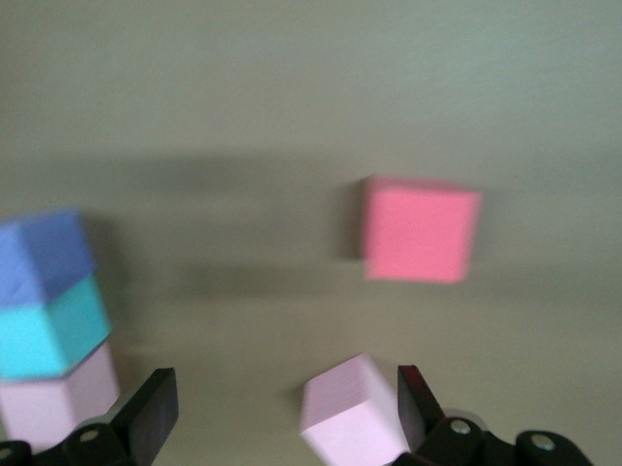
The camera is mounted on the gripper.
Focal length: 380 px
Left/right direction to push the column at (54, 325) to the red block at (420, 231): right.
The vertical direction in the picture that takes the column at (54, 325) to the red block at (420, 231) is up.
